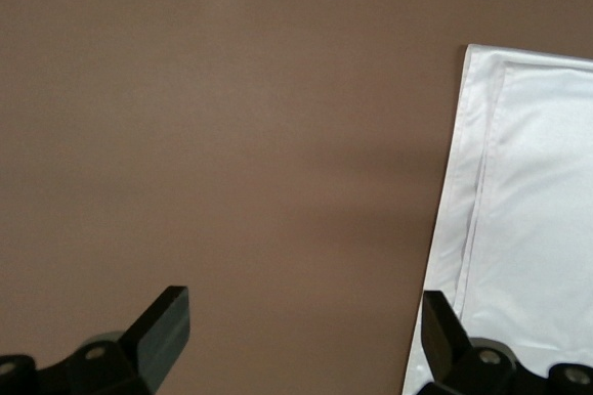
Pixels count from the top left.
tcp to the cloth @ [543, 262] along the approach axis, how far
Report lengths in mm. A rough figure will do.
about 326 mm
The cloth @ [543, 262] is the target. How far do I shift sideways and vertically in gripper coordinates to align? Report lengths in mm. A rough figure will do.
right: 278 mm and down: 97 mm
